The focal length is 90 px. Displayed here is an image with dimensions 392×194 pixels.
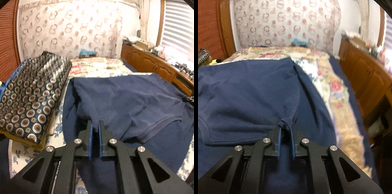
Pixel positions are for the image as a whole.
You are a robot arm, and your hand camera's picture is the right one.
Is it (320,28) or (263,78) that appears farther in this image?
(320,28)

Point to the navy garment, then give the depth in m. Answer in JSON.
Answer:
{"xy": [242, 95], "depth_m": 0.152}

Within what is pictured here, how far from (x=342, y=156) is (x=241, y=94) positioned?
179 millimetres

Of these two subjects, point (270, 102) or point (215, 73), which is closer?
point (270, 102)

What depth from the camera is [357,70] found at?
113.9 cm

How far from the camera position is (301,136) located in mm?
84

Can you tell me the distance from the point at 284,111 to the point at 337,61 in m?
1.200

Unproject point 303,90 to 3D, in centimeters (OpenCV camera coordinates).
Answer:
(1.6, -1.3, 17.6)

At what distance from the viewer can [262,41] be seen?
1694mm

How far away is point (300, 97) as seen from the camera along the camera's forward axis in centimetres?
16.4

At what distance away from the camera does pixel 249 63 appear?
24.2cm

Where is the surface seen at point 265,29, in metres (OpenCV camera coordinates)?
(-0.573, -1.450, 1.504)

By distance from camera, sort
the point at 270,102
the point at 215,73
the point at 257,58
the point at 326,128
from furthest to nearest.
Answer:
the point at 257,58
the point at 215,73
the point at 270,102
the point at 326,128

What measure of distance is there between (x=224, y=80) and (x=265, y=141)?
0.675 ft

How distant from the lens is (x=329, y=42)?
1620 millimetres

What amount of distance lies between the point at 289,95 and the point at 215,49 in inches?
53.09

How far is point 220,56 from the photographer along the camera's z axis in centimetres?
89.3

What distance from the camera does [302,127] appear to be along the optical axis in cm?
12.7
